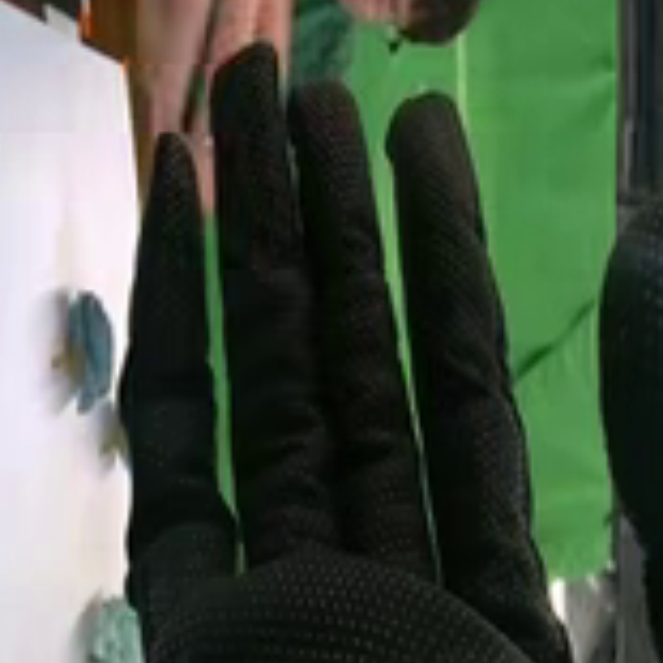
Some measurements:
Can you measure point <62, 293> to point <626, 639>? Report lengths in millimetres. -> 3058 millimetres
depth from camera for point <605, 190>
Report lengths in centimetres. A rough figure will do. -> 142 centimetres
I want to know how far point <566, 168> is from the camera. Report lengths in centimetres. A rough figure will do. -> 141 centimetres
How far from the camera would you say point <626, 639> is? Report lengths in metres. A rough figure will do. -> 2.59 metres
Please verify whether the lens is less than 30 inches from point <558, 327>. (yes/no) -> no
